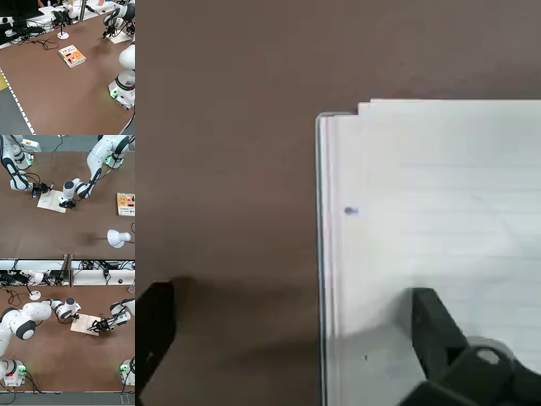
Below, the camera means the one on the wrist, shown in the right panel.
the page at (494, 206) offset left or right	2.8 in to the right.
